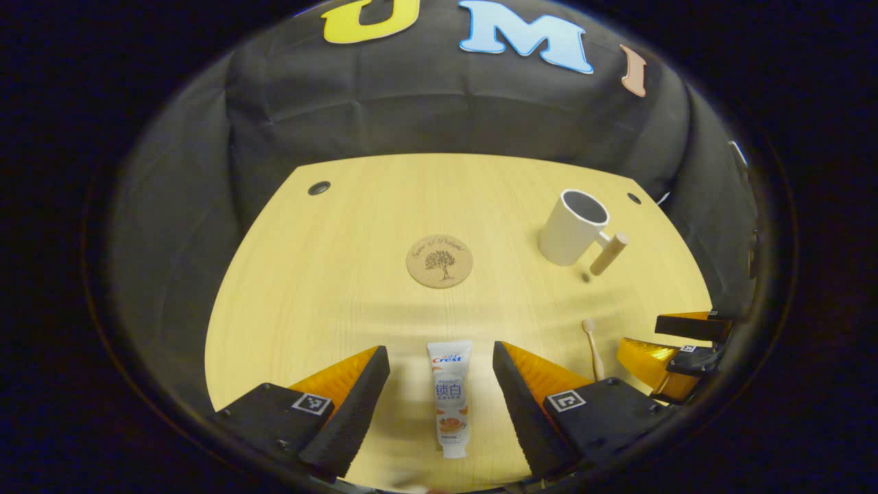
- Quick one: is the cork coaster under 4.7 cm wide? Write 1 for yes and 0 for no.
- 0
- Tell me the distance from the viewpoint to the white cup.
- ~24.6 cm
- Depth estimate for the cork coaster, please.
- ~31.4 cm
